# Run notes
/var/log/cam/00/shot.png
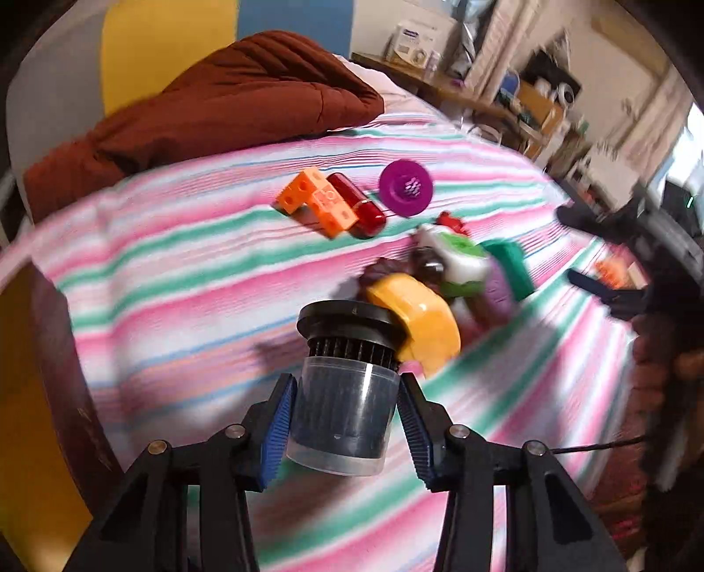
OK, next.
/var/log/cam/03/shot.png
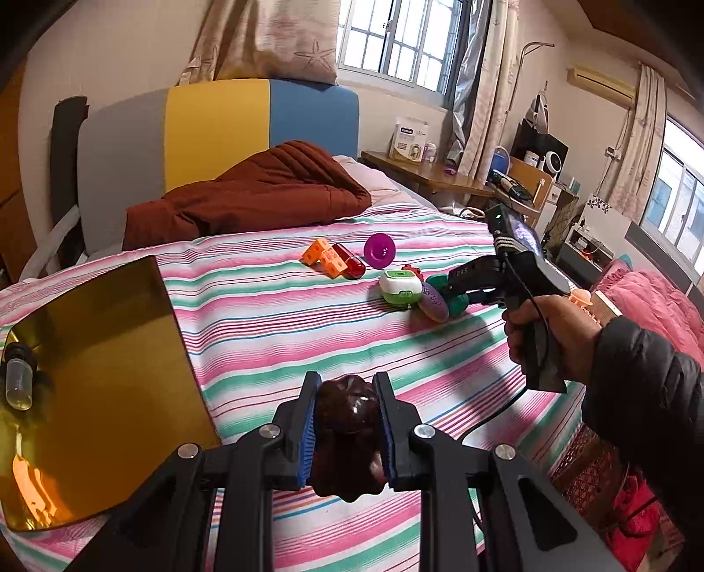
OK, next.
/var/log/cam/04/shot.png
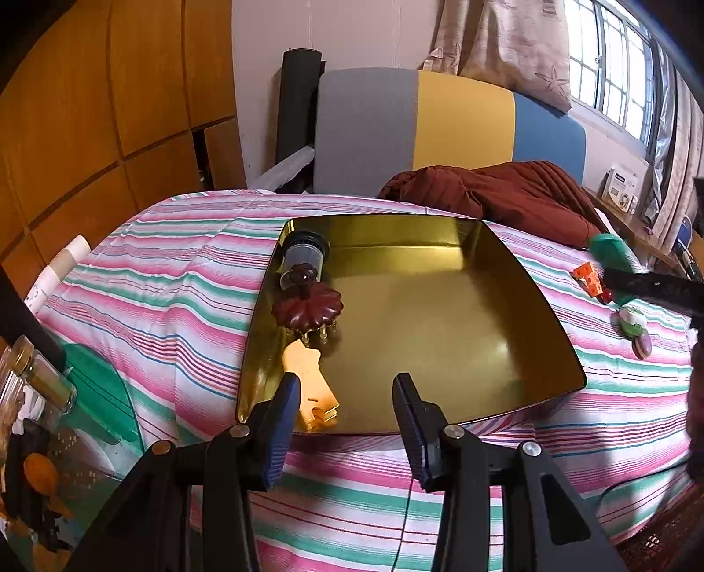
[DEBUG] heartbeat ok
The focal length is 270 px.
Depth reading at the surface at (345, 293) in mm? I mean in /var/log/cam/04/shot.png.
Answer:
Approx. 307 millimetres
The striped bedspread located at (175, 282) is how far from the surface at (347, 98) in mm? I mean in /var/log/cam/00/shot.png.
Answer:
Approx. 288 millimetres
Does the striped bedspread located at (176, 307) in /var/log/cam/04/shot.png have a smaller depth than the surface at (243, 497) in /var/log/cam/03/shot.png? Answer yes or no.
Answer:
No
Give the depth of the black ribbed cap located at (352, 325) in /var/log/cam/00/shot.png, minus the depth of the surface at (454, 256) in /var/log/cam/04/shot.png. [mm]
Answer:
-262 millimetres
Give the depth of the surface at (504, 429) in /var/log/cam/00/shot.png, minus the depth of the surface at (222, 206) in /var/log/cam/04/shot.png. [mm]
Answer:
-350 millimetres
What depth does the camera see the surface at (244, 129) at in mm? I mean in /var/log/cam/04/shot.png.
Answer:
Approx. 1129 millimetres
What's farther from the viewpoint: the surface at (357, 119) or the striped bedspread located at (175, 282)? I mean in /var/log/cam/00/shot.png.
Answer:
The surface at (357, 119)
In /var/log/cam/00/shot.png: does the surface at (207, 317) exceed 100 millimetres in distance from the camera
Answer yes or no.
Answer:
Yes
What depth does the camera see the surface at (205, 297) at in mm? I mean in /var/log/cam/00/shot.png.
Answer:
Approx. 165 millimetres
